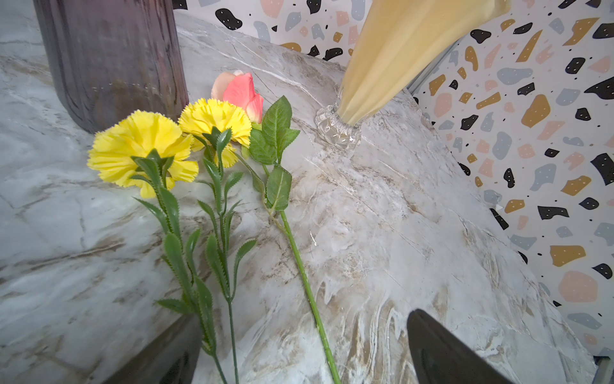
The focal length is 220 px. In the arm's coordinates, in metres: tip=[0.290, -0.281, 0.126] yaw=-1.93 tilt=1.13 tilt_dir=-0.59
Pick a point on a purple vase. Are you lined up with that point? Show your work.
Purple vase: at (112, 44)
Going straight down, the gripper lands at: (245, 340)
Gap right in the picture ≈ -0.142 m
Gap up in the picture ≈ 0.162 m
Picture right, in the arm's axes = (cos(yaw), sin(yaw)) = (cos(-1.93), sin(-1.93)) = (-0.352, -0.936)
Picture up, in the arm's axes = (-sin(yaw), cos(yaw)) = (0.936, -0.352)
Move = gap right × picture right + gap up × picture up = -0.142 × (-0.352, -0.936) + 0.162 × (0.936, -0.352) = (0.202, 0.076) m
Target = tip + move = (0.290, -0.281) + (0.202, 0.076) = (0.492, -0.205) m
Length of the move = √(0.202² + 0.076²) = 0.216 m
Lined up (within 0.02 m)? 0.216 ≥ 0.02, so no
